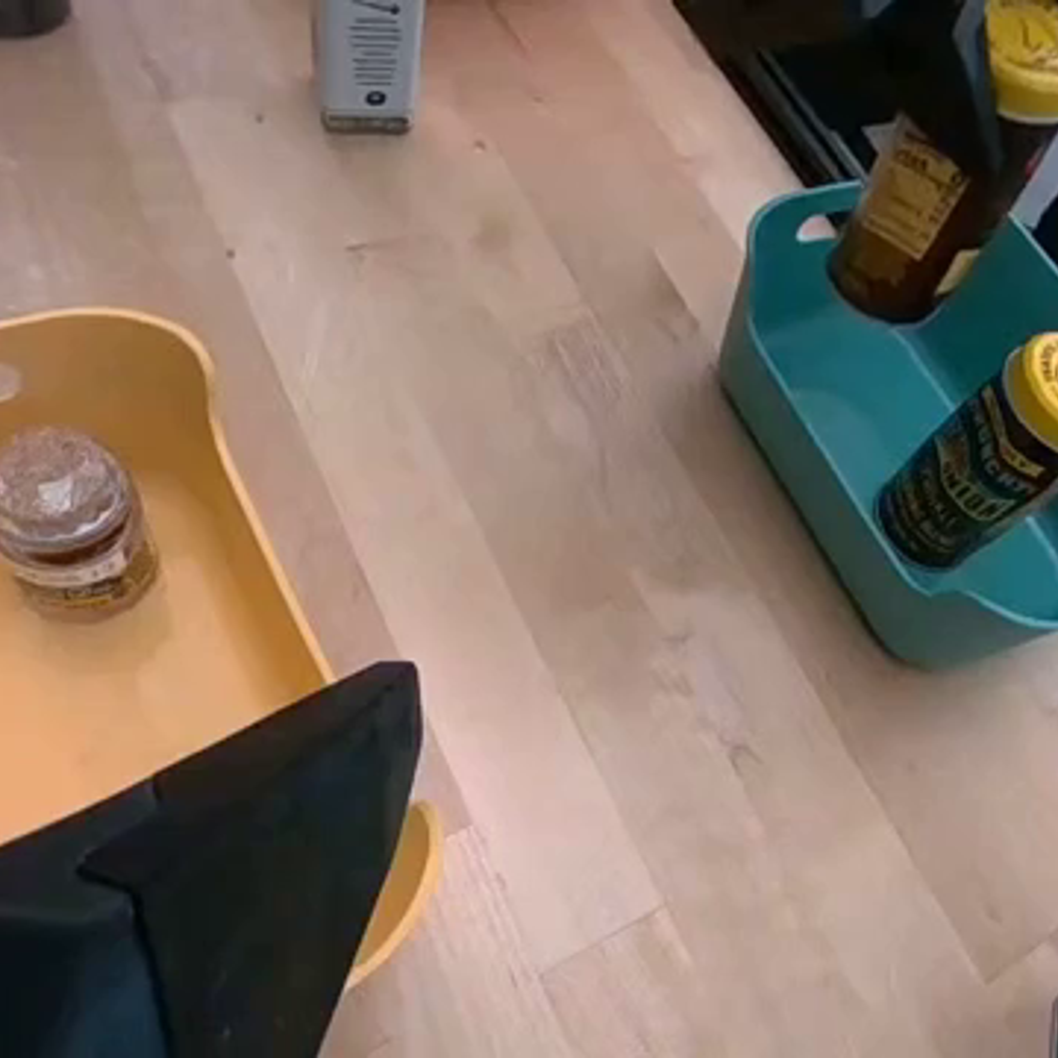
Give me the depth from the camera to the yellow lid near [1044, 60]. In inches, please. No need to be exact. 11
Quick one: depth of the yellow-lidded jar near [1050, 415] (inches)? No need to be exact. 13
